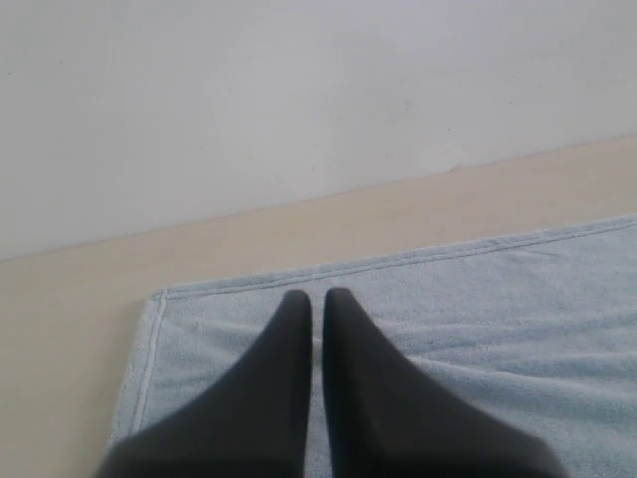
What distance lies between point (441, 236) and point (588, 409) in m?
0.256

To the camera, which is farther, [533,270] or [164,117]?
[164,117]

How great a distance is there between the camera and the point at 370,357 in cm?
8.4

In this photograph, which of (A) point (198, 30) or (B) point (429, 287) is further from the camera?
(A) point (198, 30)

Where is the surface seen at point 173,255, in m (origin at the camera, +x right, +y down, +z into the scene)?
(-0.175, 0.047, 0.602)

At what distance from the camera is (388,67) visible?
64.3 centimetres

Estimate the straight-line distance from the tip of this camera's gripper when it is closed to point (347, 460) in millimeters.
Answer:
49

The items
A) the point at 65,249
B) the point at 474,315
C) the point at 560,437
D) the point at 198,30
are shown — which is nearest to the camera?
the point at 560,437

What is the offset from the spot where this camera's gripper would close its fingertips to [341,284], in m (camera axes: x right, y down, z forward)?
(0.024, 0.037, 0.380)

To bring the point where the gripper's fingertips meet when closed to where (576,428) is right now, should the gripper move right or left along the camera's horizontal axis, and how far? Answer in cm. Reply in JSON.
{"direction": "right", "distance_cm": 16.7}

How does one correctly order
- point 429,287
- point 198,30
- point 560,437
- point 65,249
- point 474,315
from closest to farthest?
point 560,437 < point 474,315 < point 429,287 < point 198,30 < point 65,249

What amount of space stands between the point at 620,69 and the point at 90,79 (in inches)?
28.22

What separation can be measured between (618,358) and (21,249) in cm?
67.5

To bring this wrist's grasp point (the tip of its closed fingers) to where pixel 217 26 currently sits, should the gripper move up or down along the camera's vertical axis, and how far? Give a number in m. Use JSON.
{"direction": "up", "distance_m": 0.254}

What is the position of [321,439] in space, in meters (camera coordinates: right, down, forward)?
(0.004, 0.152, 0.336)

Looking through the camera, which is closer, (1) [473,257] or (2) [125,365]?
(2) [125,365]

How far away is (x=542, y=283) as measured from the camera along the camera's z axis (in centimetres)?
46.0

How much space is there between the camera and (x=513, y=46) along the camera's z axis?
66.4cm

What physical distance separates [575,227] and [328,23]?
1.214 ft

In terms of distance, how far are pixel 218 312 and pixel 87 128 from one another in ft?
0.959

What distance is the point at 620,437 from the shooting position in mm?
311

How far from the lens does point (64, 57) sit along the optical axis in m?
0.556

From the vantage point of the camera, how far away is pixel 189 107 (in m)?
0.611

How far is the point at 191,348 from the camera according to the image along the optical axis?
44.0 cm

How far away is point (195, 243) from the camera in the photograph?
0.625 metres

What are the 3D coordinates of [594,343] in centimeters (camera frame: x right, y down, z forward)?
(21.7, 9.9, 38.6)

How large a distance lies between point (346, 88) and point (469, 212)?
22.4cm
